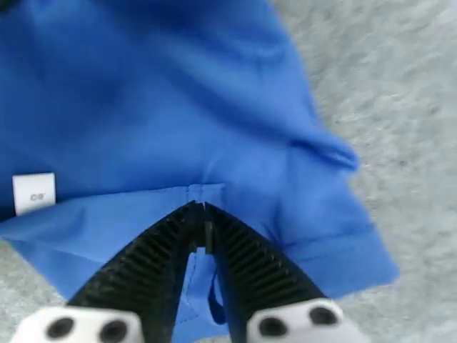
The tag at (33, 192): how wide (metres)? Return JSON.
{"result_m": 0.019}
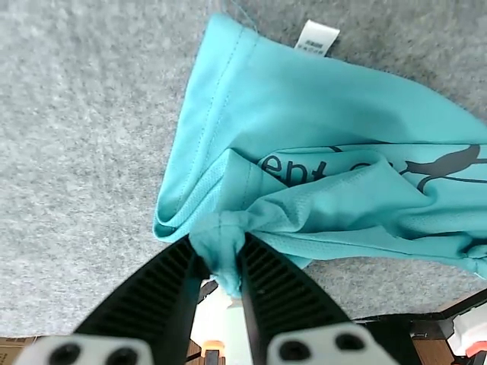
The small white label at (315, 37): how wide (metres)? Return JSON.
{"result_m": 0.013}
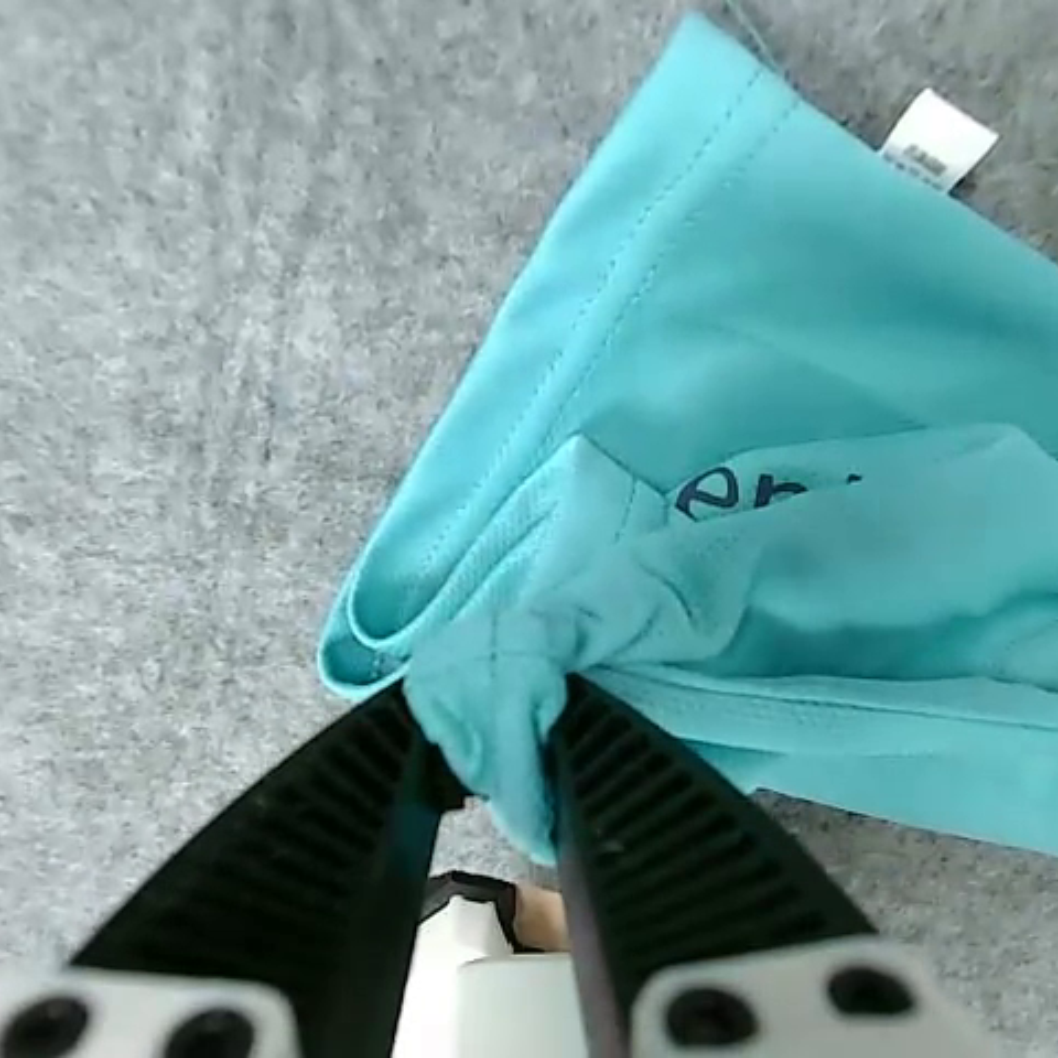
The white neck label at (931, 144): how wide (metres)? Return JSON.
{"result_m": 0.013}
